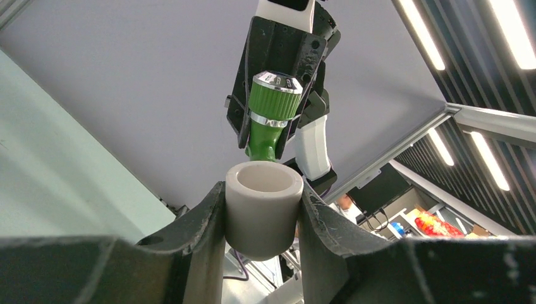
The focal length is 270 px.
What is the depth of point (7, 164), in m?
0.507
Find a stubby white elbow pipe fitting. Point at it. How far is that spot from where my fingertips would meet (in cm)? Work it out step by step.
Where the fingertips would meet: pixel (265, 185), depth ≈ 14.9 cm
Stubby white elbow pipe fitting: pixel (263, 183), depth ≈ 12.7 cm
Ahead = object depth - fingertip depth = 12.7 - 14.9 = -2.2 cm
Right of the fingertips ≈ -0.1 cm
Down from the fingertips ≈ -0.3 cm
Total distance = sqrt(ahead^2 + right^2 + down^2) = sqrt((-2.2)^2 + (-0.1)^2 + (-0.3)^2) = 2.2 cm
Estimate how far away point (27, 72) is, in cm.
78.2
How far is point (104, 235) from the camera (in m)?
0.588
